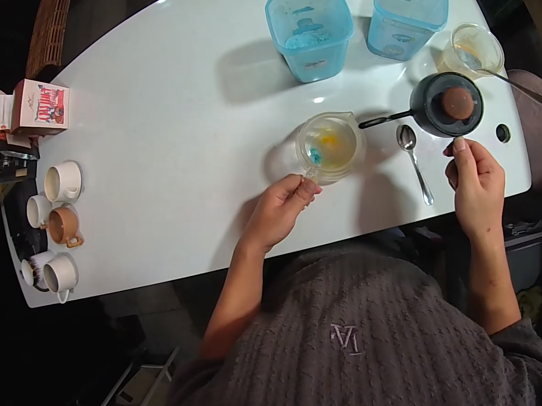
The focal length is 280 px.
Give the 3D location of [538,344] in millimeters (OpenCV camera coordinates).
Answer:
(312, 167, 190)

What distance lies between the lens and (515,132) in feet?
1.209

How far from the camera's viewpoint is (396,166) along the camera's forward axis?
0.426 meters

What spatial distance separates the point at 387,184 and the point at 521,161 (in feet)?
0.925

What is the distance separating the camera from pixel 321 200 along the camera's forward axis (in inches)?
17.48

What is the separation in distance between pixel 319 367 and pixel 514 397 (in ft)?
0.525

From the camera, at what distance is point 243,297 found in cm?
37.1

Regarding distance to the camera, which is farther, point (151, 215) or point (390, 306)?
point (151, 215)

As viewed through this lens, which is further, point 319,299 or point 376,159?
point 376,159

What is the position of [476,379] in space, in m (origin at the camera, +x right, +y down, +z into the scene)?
(0.147, 0.131, 0.138)

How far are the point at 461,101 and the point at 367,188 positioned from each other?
0.760ft

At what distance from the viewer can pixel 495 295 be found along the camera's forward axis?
0.250 m

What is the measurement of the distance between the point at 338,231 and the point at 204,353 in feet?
0.942

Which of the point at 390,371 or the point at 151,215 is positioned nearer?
the point at 390,371

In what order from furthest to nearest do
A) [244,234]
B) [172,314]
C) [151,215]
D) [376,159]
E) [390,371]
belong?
[172,314] > [151,215] > [376,159] > [244,234] > [390,371]

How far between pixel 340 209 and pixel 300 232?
75 millimetres

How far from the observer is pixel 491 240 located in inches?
9.42

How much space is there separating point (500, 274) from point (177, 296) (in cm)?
171.3

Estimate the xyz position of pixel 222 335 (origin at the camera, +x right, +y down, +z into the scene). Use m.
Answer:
(-0.074, 0.184, 0.368)

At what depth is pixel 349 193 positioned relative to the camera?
1.445 ft

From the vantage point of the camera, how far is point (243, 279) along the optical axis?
1.217 feet

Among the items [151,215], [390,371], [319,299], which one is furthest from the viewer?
[151,215]

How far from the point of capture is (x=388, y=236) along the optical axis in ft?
1.862
